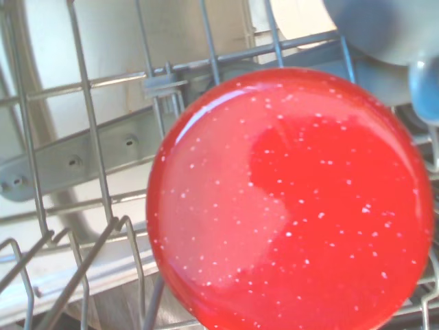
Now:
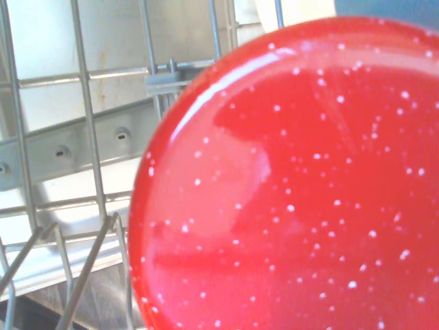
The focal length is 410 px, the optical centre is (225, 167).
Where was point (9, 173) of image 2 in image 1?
[26, 184]
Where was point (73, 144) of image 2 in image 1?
[84, 152]
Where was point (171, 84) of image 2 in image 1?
[168, 85]
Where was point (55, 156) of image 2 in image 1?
[68, 165]
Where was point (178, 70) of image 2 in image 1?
[174, 72]
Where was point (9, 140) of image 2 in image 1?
[25, 153]
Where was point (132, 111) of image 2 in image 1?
[137, 118]
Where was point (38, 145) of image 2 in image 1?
[52, 156]
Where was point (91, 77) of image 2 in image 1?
[93, 85]
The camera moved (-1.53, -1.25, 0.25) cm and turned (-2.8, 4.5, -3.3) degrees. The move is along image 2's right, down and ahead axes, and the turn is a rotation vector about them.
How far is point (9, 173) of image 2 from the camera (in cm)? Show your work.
In image 1: (26, 184)
Lens distortion: small
Corrected for the turn = (26, 184) rotated by (2.8, -4.5, 3.3) degrees = (-16, 151)
Disparity in x = -16 - 9 = -25 px
Pixels from centre = -16 - 225 = -241 px
Depth = (focal length * move right - pixels from centre * move ahead) / disparity = (410 * (-1.53) - (-241) * 0.25) / (-25) = (-627.3 - (-60.25)) / (-25) = -567.05 / (-25) = 22.7 cm
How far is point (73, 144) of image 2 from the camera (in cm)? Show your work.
In image 1: (84, 152)
Lens distortion: small
Corrected for the turn = (84, 152) rotated by (2.8, -4.5, 3.3) degrees = (48, 122)
Disparity in x = 48 - 73 = -25 px
Pixels from centre = 48 - 225 = -177 px
Depth = (focal length * move right - pixels from centre * move ahead) / disparity = (410 * (-1.53) - (-177) * 0.25) / (-25) = (-627.3 - (-44.25)) / (-25) = -583.05 / (-25) = 23.3 cm
